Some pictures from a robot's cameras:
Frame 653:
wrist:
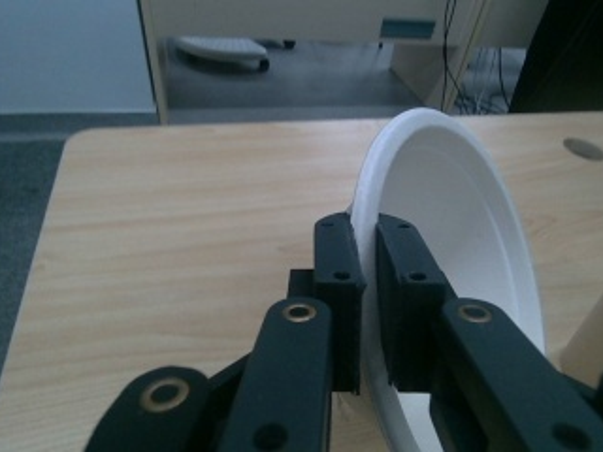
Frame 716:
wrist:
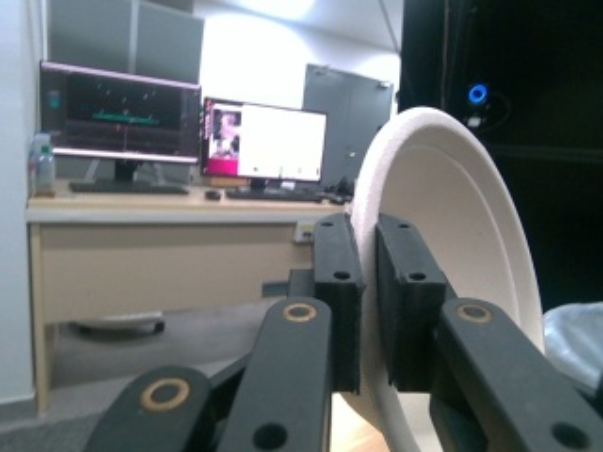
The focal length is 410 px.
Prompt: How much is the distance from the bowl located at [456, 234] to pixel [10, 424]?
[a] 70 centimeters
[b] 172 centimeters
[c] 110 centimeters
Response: [b]

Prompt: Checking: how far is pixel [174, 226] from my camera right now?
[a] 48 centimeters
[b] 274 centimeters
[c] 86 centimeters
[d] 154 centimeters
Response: [d]

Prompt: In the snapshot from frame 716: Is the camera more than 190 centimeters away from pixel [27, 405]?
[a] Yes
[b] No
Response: [b]

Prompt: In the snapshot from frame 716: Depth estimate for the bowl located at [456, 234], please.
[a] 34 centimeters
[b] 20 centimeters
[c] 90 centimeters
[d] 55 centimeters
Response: [b]

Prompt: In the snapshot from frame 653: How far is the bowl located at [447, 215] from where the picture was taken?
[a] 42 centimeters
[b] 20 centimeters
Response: [b]

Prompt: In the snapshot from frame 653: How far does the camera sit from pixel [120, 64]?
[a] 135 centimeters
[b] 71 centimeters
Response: [a]

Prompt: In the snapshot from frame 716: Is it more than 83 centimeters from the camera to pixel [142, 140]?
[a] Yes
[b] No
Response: [a]

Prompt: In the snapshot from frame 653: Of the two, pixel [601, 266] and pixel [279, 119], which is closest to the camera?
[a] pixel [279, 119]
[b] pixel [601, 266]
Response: [b]

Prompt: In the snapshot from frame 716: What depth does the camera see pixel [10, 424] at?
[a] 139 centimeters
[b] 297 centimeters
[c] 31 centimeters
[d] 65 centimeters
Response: [a]

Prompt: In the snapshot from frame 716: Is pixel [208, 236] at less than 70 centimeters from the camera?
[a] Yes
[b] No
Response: [b]

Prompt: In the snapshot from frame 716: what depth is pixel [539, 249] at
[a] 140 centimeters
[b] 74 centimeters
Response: [a]

